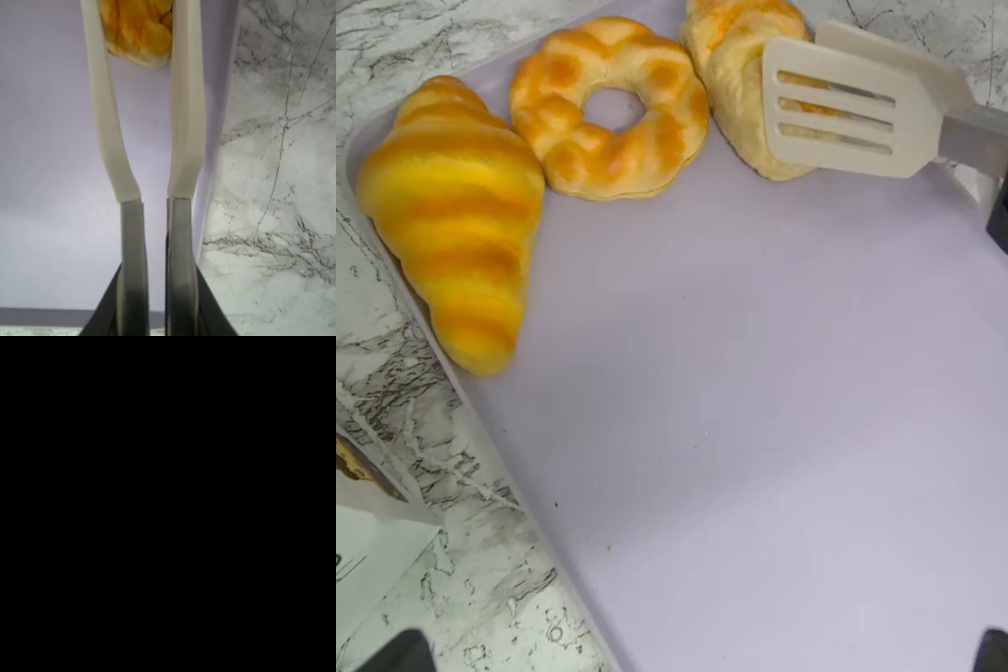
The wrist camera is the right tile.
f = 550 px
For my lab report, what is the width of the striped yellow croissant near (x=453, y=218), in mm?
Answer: ~74 mm
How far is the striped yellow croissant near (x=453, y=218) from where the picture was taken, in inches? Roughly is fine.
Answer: ~9 in
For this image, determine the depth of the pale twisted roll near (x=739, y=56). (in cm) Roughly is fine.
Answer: ~28 cm
